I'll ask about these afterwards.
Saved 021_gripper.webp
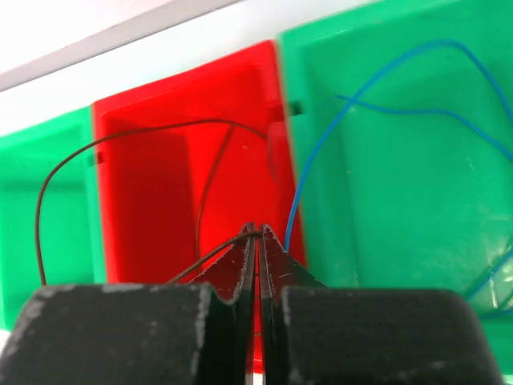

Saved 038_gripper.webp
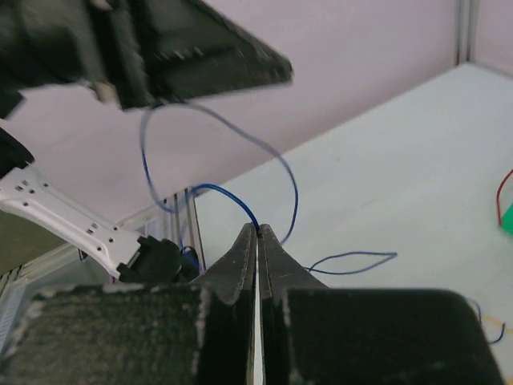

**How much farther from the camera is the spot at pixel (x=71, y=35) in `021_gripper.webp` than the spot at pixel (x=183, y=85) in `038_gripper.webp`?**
14.2 cm.

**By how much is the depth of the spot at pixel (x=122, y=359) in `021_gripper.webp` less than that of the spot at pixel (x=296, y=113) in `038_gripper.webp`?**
70.0 cm.

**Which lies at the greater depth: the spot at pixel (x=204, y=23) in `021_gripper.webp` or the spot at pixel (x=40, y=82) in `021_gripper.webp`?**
The spot at pixel (x=40, y=82) in `021_gripper.webp`.

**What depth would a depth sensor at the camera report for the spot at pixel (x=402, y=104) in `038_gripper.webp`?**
69.3 cm.

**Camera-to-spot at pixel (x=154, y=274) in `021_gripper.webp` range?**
20.1 cm.

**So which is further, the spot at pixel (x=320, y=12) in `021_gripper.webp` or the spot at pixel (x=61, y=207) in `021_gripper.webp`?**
The spot at pixel (x=61, y=207) in `021_gripper.webp`.

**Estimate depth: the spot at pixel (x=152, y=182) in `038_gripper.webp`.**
75.1 cm.

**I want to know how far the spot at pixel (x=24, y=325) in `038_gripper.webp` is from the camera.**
3.2 cm.

